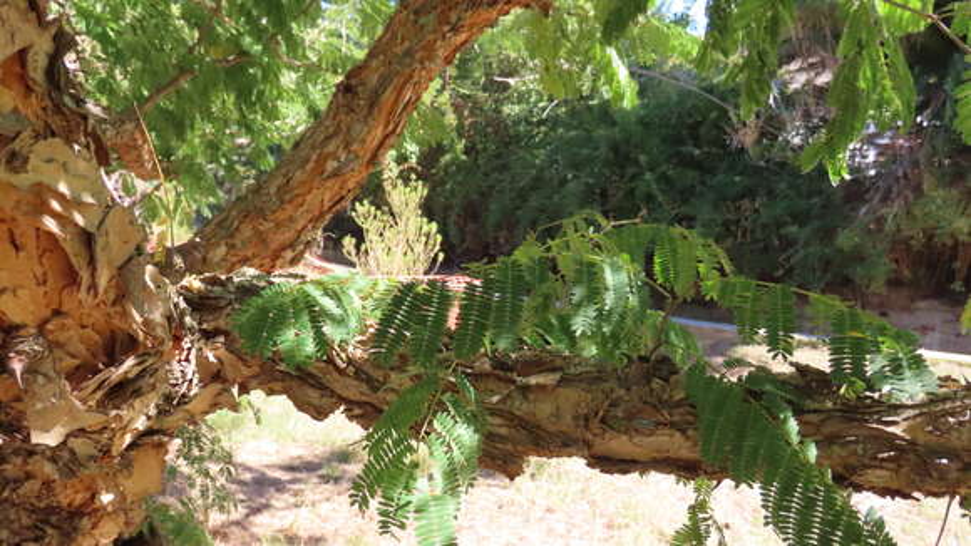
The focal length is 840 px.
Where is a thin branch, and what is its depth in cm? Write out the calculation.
Location: (683, 86)
Opposite edges: (631, 67), (734, 108)
Apparent span = sqrt((734 - 631)**2 + (108 - 67)**2) = 111 px
Actual span ~ 27.8 cm
Depth = focal length * actual span / apparent span = 840 * 27.8 / 111 = 210.4 cm
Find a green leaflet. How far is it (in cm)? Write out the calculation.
Location: (300, 319)
Opposite edges: (238, 334), (360, 305)
Apparent span = sqrt((360 - 238)**2 + (334 - 305)**2) = 125 px
Actual span ~ 10.4 cm
Depth = focal length * actual span / apparent span = 840 * 10.4 / 125 = 69.9 cm
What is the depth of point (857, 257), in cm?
236.2
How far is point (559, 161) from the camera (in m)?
3.11
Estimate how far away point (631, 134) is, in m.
2.82
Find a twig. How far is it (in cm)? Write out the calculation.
Location: (161, 183)
Opposite edges: (136, 104), (169, 257)
Apparent span = sqrt((169 - 136)**2 + (257 - 104)**2) = 157 px
Actual span ~ 14.2 cm
Depth = focal length * actual span / apparent span = 840 * 14.2 / 157 = 76.0 cm
